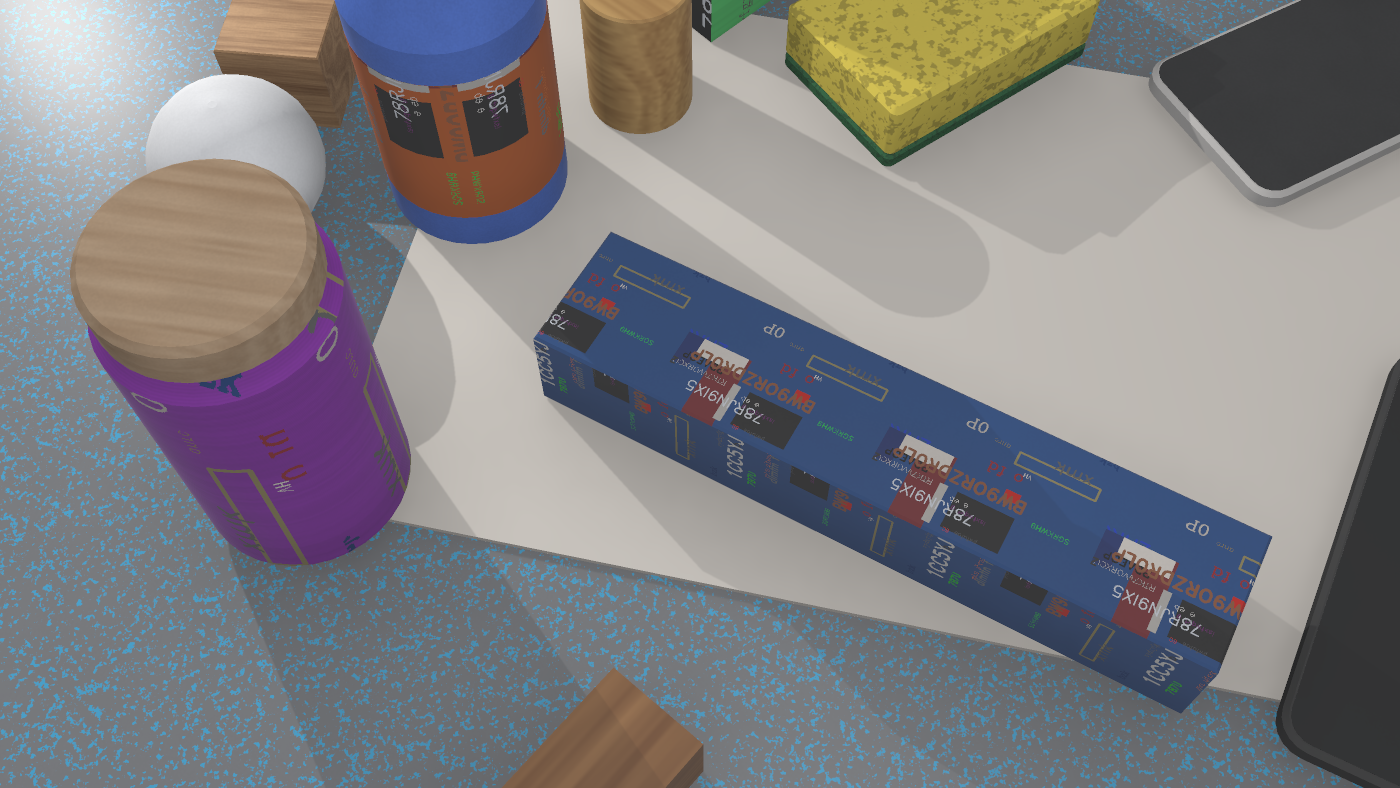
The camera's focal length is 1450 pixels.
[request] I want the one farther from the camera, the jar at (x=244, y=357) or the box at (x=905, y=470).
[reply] the box
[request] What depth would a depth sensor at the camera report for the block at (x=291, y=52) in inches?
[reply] around 19.4 in
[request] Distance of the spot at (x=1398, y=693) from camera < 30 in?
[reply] yes
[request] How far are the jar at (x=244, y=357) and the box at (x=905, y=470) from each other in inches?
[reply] around 7.2 in
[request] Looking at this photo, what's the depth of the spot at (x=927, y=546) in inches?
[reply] around 16.2 in
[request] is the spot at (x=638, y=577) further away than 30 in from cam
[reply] no
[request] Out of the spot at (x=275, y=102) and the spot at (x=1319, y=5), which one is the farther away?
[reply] the spot at (x=1319, y=5)
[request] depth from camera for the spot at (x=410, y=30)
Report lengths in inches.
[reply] around 16.2 in
